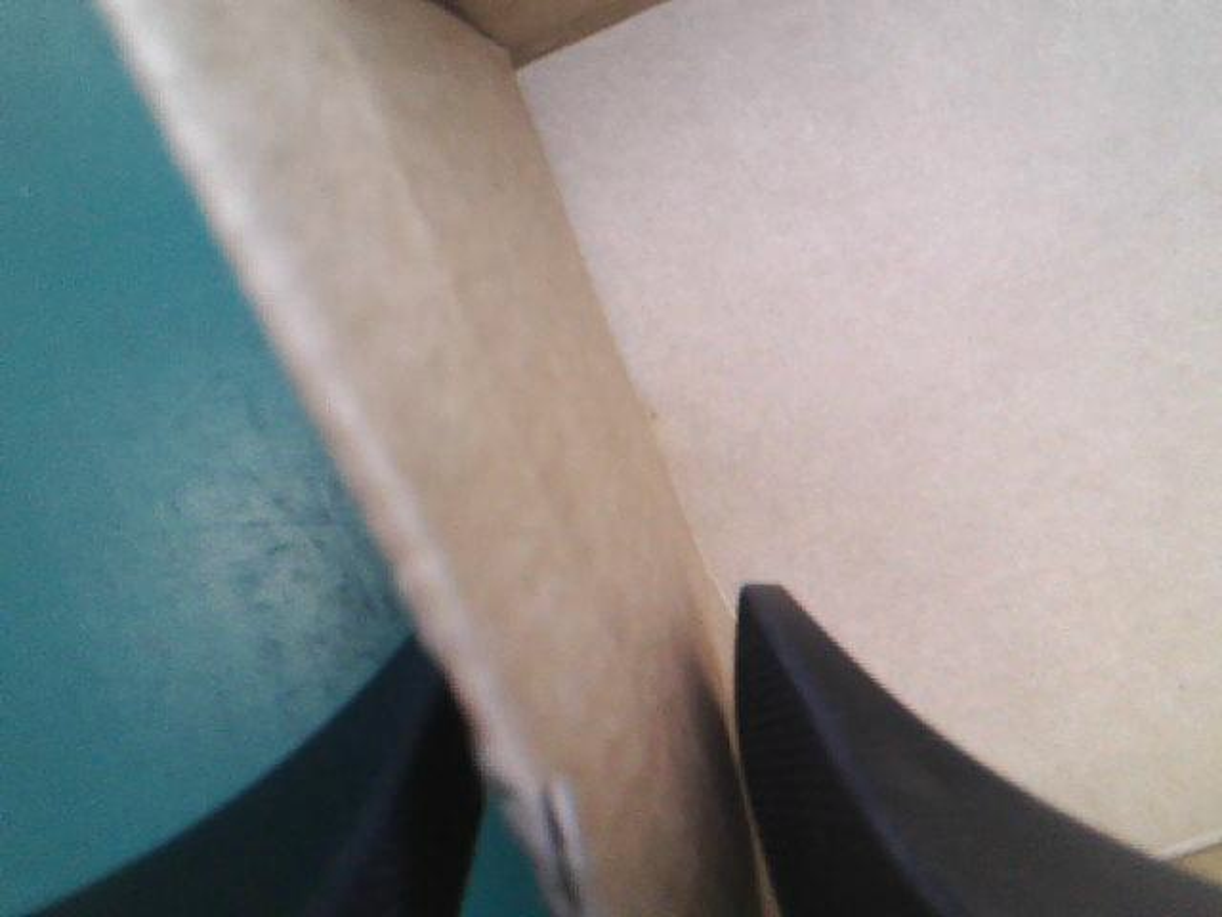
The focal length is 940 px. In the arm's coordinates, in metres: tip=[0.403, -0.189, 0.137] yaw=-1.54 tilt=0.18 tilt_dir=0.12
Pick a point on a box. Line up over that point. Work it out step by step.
Box: pixel (816, 297)
Spot straight below the gripper: (615, 659)
Error right in the picture ~ 0.035 m
Error up in the picture ~ 0.042 m
Picture right, in the arm's axes = (cos(yaw), sin(yaw)) = (cos(-1.54), sin(-1.54)) = (0.031, -1.000)
Picture up, in the arm's axes = (-sin(yaw), cos(yaw)) = (1.000, 0.031)
Move = error right * picture right + error up * picture up = 0.035 * (0.031, -1.000) + 0.042 * (1.000, 0.031) = (0.043, -0.034) m
New position = tip + move = (0.403, -0.189) + (0.043, -0.034) = (0.446, -0.223) m
Distance to move = sqrt(0.043**2 + (-0.034)**2) = 0.055 m
Lined up before moving (within 0.02 m)? 0.055 >= 0.02, so no
